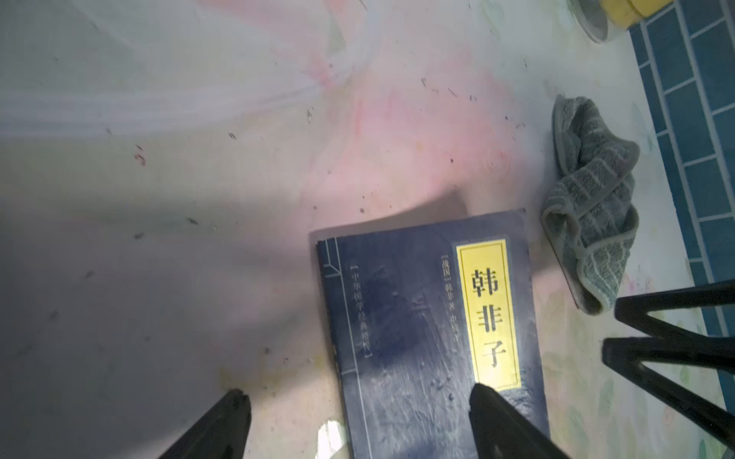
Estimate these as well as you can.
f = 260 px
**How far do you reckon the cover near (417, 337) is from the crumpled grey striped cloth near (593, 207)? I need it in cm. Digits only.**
23.1

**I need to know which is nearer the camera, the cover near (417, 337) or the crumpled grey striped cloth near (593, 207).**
cover

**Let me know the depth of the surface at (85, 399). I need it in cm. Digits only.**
9.9

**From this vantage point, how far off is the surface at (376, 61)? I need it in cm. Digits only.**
18.5

